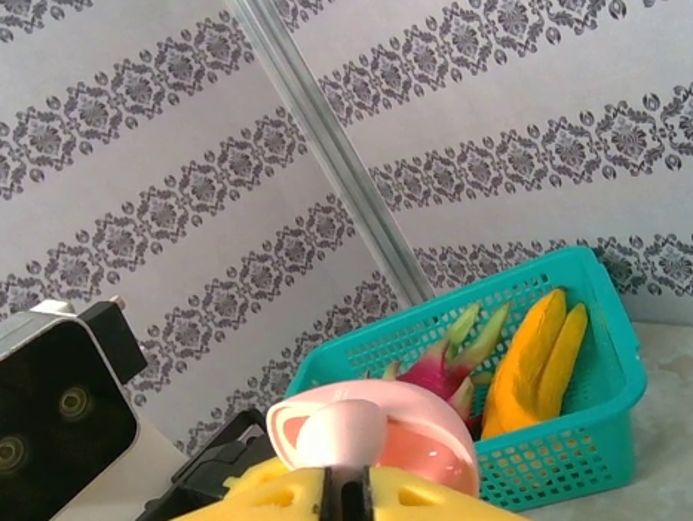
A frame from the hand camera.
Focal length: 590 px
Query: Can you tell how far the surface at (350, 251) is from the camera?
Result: 83.9 cm
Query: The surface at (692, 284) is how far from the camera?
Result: 54.2 cm
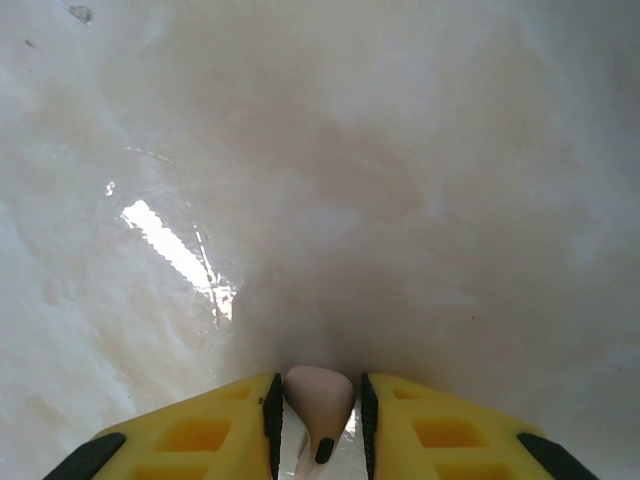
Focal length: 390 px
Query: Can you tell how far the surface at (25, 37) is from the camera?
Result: 8.6 cm
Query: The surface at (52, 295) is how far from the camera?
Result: 9.8 cm
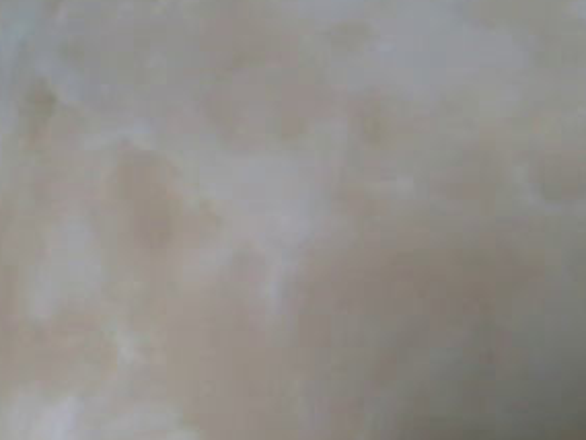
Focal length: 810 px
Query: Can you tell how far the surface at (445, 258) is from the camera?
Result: 10.3 cm
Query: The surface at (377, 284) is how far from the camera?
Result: 10.8 cm
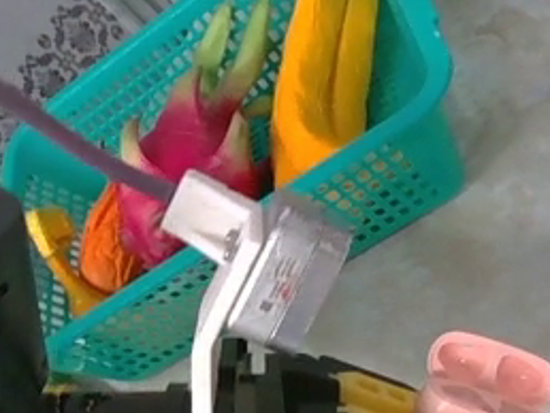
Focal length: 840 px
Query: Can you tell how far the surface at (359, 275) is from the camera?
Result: 53.1 cm
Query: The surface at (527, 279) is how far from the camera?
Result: 45.5 cm
